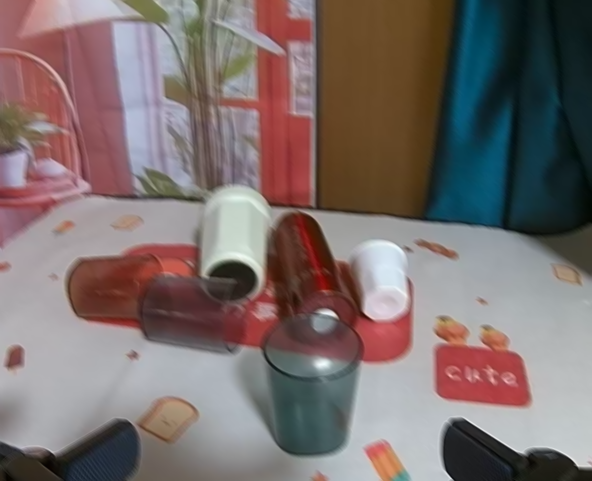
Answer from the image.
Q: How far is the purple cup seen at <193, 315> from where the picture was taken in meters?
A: roughly 0.414m
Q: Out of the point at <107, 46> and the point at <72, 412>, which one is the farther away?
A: the point at <107, 46>
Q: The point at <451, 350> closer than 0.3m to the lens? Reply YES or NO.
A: NO
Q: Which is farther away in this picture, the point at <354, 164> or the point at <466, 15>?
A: the point at <354, 164>
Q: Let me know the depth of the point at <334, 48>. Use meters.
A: roughly 0.792m
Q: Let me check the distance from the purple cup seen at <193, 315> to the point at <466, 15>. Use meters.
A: roughly 0.505m
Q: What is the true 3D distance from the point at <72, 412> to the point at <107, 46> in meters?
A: roughly 0.740m
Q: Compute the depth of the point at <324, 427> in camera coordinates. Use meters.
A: roughly 0.313m
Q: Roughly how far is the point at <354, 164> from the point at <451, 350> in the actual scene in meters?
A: roughly 0.481m
